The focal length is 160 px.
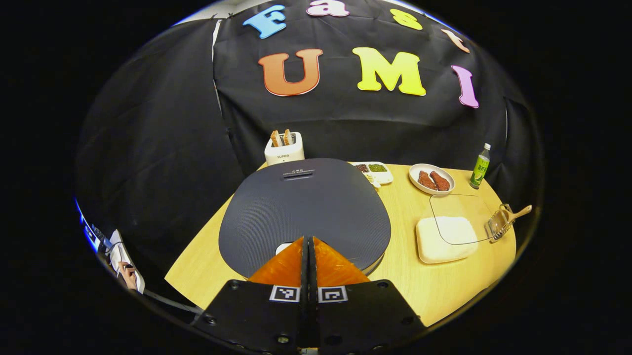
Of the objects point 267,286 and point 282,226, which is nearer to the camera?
point 267,286

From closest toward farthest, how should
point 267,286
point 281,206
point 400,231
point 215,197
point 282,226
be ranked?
point 267,286, point 282,226, point 281,206, point 400,231, point 215,197

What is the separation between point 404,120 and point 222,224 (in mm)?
832

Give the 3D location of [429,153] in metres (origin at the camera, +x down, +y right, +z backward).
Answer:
(-0.164, 0.635, -0.694)

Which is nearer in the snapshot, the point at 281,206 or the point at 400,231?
the point at 281,206

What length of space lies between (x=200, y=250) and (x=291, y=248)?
38.5cm

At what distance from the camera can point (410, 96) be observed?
22.09 inches

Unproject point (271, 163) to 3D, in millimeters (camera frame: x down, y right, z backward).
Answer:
(-57, -140, -491)

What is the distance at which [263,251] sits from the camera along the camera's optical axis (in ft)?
0.47

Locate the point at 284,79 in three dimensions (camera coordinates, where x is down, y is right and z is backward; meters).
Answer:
(-0.568, -0.150, -0.621)

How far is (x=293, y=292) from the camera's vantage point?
0.06 m

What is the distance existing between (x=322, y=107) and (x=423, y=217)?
0.67m

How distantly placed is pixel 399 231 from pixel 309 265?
33.6 cm

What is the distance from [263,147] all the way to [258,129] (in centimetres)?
11.8

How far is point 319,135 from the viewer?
0.76 meters

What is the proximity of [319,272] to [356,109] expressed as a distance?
0.75 m

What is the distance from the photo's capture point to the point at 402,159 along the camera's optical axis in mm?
756

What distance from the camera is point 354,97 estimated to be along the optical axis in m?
0.63

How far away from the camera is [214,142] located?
0.72 meters

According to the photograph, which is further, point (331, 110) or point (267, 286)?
point (331, 110)

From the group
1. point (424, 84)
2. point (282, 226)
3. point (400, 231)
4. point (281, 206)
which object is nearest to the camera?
point (282, 226)

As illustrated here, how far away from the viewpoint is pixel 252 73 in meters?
0.59

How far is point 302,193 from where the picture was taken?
0.21 meters
